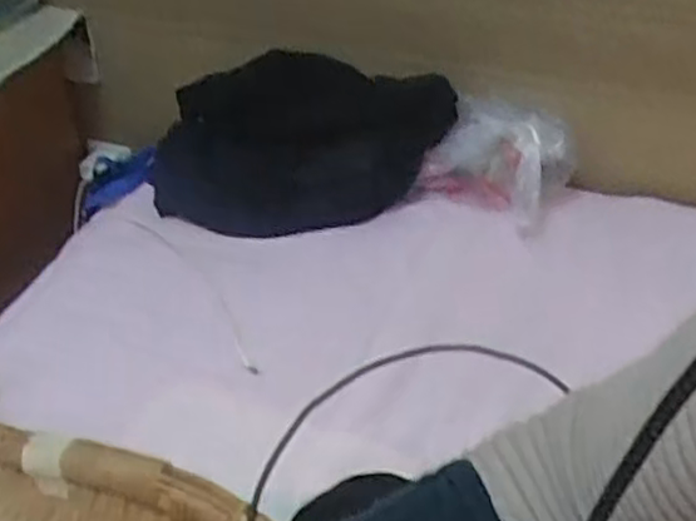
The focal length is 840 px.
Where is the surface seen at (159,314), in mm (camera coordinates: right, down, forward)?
(-205, 60, 916)

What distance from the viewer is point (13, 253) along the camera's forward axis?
3.862ft

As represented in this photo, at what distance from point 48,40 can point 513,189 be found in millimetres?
661

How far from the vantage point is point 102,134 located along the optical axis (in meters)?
1.357

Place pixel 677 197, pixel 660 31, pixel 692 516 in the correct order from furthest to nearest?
pixel 677 197 → pixel 660 31 → pixel 692 516

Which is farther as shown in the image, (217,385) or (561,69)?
(561,69)

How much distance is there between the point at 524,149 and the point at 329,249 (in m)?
0.288

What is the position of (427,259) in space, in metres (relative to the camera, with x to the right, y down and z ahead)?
(0.094, -0.001, 0.996)

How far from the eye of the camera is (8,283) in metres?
1.183

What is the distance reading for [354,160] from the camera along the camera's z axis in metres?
1.120

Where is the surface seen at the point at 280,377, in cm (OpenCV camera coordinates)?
(-6.9, 11.9, 85.5)

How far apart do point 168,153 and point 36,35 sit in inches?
9.27

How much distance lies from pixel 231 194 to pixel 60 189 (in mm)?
277

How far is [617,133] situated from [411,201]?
11.09 inches

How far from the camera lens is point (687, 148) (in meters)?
1.106

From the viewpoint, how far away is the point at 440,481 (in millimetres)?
399

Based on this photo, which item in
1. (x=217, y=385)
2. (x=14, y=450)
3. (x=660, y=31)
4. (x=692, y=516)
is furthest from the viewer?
(x=660, y=31)

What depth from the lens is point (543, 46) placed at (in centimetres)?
109.3

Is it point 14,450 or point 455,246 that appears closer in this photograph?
point 14,450

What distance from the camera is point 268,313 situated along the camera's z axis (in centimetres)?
91.1

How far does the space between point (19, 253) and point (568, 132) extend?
2.534 feet

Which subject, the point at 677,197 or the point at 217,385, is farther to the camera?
the point at 677,197

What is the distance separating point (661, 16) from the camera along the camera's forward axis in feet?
3.159
